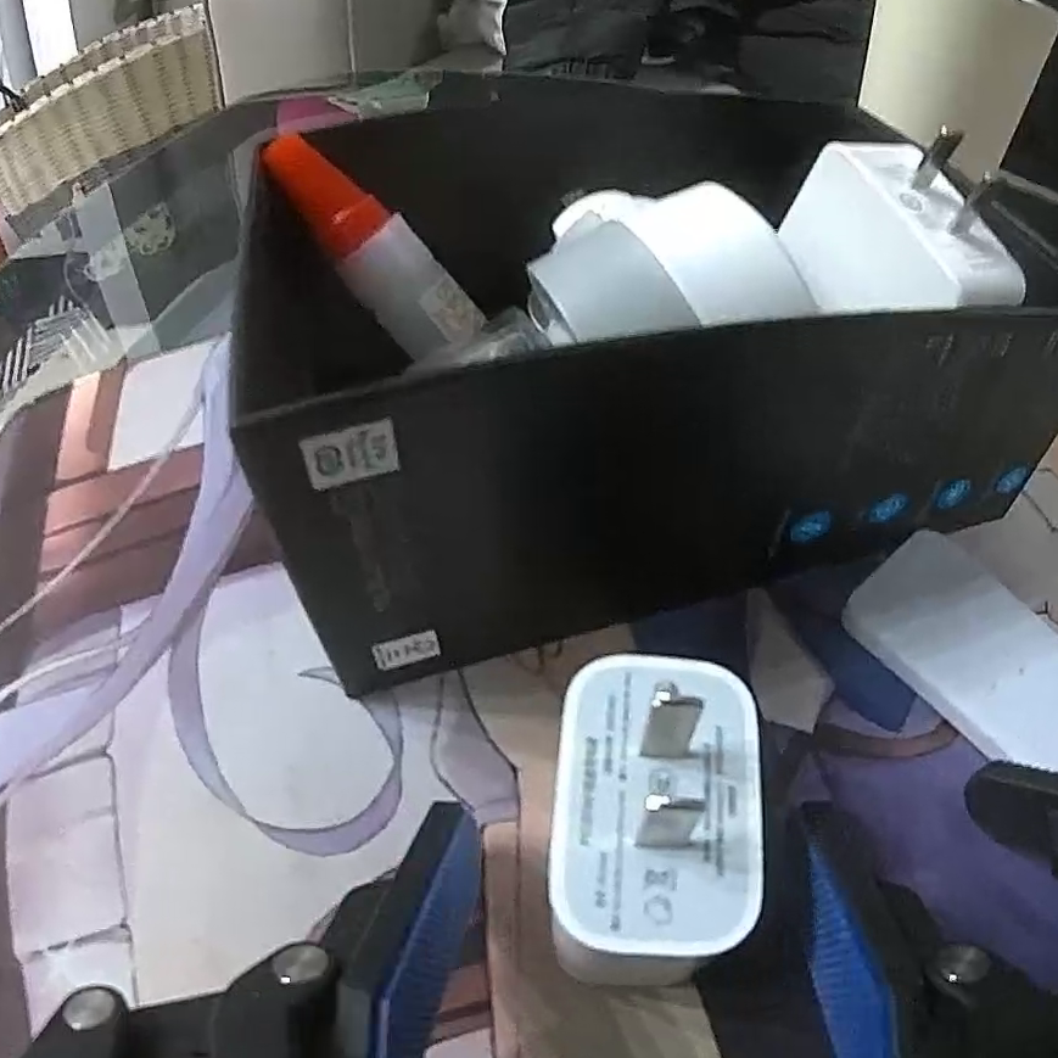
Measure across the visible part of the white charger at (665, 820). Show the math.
Real size ≈ 2.7 cm
Opposite edges: (554, 820), (762, 820)
Size in the image = 762 − 554 = 208 px
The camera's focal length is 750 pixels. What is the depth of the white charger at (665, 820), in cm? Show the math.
Depth = focal length × real size / size in the image = 750 × 2.7 / 208 = 9.7 cm
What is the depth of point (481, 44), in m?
0.655
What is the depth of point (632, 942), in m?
0.088
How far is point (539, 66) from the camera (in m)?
0.531
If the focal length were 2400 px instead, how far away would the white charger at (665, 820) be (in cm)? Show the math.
Depth = focal length × real size / size in the image = 2400 × 2.7 / 208 = 31.2 cm
